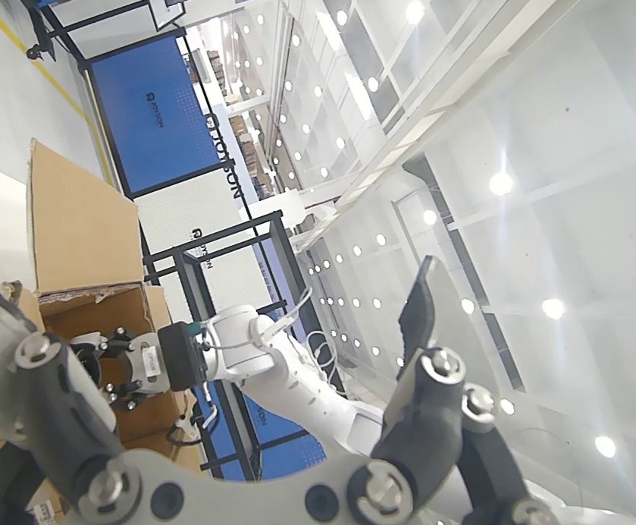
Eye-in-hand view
The box at x=85, y=231 and the spot at x=443, y=89 are 5.0 meters apart.
Measured from the camera, the spot at x=443, y=89 is 4.5 meters away.
The picture puts the spot at x=390, y=306 at a depth of 6.6 meters.
